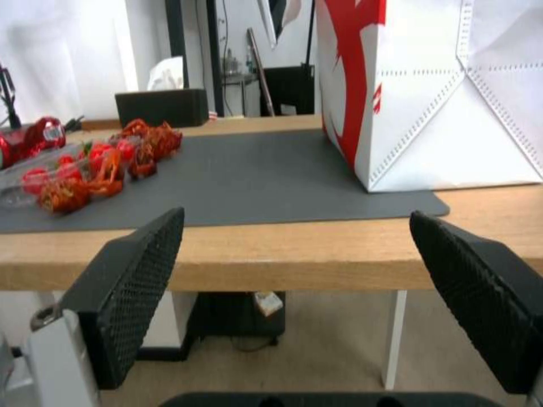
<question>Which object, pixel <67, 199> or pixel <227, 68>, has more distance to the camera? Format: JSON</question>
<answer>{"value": "pixel <227, 68>"}</answer>
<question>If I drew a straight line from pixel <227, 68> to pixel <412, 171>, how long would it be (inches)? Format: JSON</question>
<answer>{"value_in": 76.6}</answer>
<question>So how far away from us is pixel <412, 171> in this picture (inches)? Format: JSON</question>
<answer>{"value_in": 11.5}</answer>
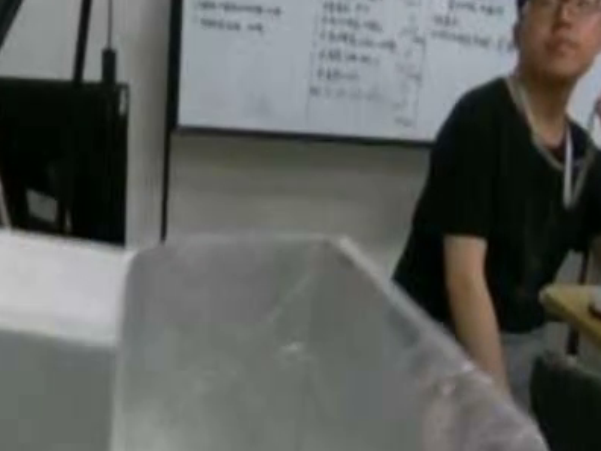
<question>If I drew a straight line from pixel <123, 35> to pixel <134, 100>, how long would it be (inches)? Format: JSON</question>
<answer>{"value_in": 6.9}</answer>
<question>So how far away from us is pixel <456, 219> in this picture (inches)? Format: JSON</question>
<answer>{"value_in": 76.1}</answer>
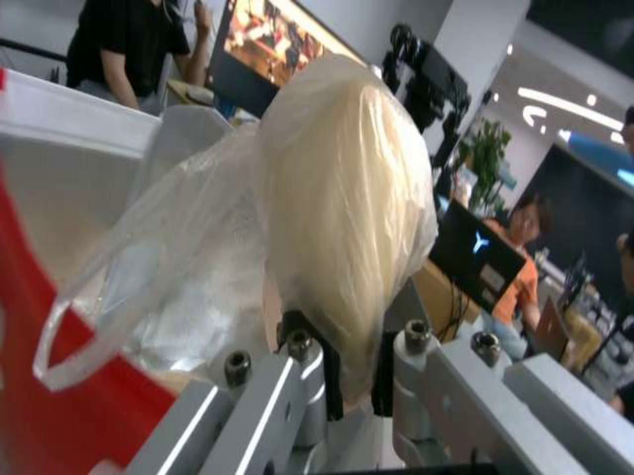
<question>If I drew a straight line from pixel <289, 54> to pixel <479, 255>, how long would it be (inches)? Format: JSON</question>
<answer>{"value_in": 39.5}</answer>
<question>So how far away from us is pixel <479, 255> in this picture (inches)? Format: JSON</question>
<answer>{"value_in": 54.5}</answer>
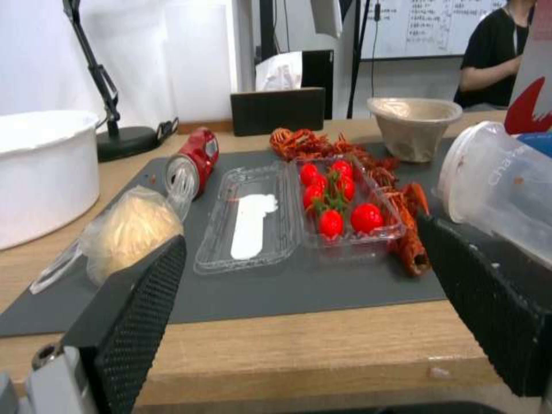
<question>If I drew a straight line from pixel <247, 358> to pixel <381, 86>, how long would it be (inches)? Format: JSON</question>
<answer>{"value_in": 121.9}</answer>
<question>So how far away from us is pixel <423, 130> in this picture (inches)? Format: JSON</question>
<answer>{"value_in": 17.2}</answer>
